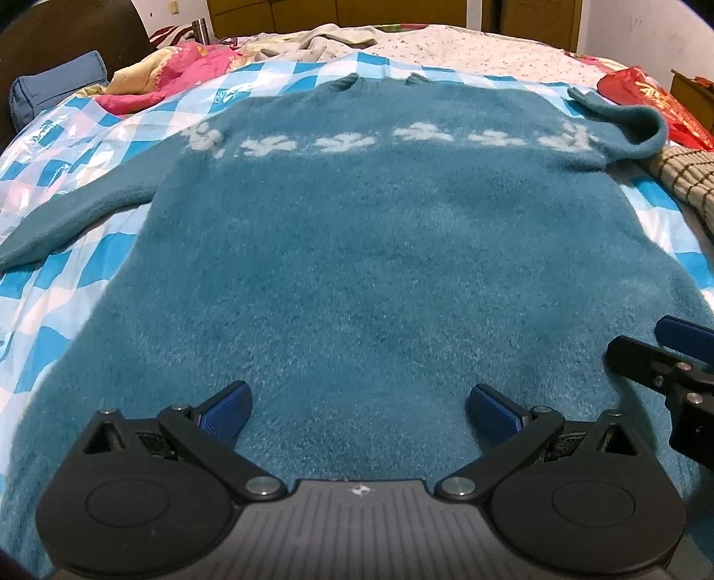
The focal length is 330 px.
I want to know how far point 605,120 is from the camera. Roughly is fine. 32 cm
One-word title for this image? Sweater
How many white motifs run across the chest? Six white motifs
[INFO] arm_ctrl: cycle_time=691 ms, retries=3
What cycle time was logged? The logged cycle time was 691 ms.
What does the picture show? A fuzzy teal sweater with a row of white motifs is spread out on a blue and white checked surface, with a black gripper in the foreground.
